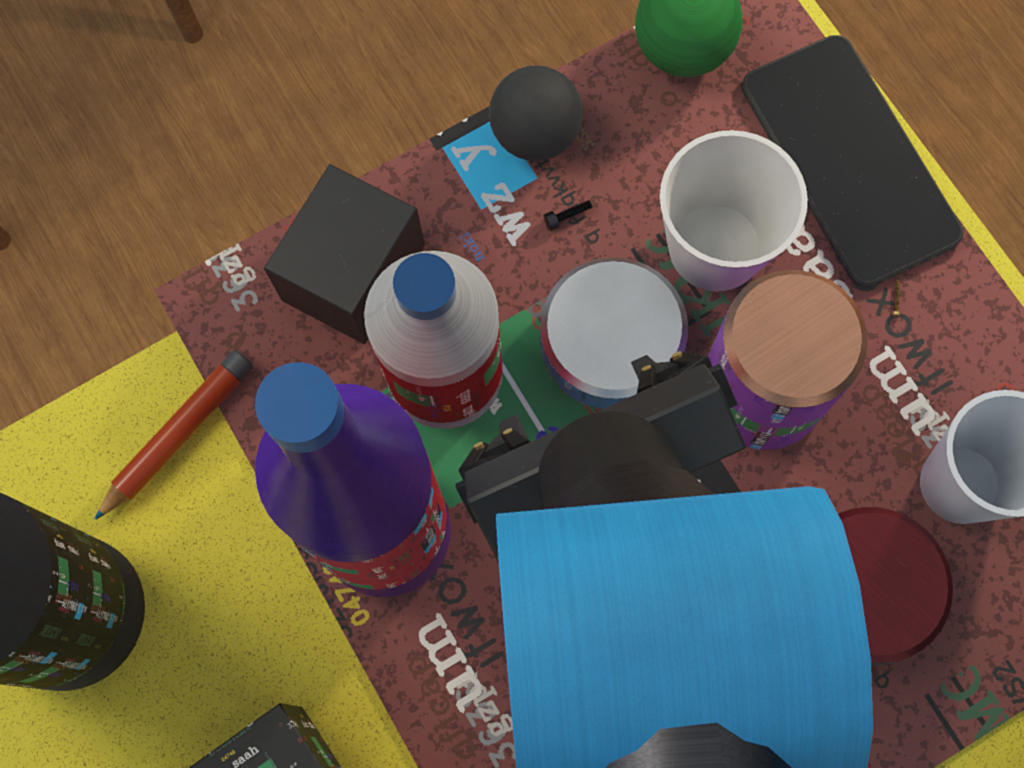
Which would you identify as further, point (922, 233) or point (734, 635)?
point (922, 233)

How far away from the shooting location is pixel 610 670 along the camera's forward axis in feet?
1.24

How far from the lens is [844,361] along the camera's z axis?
68.7 cm

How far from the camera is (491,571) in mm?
772

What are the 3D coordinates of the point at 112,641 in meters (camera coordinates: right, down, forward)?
(-0.215, 0.138, 0.726)

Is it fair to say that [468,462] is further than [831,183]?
No

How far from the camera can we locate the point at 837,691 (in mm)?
379

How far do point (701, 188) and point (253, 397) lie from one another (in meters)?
0.29

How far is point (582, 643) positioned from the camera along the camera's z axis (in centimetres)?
38.0

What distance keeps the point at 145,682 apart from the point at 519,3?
4.273 ft

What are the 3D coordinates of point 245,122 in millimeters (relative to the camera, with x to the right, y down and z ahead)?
(-356, -350, 1805)

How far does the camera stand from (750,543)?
15.49 inches

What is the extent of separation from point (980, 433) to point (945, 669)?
13.3cm

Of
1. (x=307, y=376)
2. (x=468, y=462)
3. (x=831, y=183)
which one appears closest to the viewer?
(x=307, y=376)

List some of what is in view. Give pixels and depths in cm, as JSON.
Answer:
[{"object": "bottle", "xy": [349, 481], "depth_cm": 55.2}]

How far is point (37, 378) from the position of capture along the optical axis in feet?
5.63

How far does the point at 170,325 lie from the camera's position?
173.3cm

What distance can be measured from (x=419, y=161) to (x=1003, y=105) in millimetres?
1214
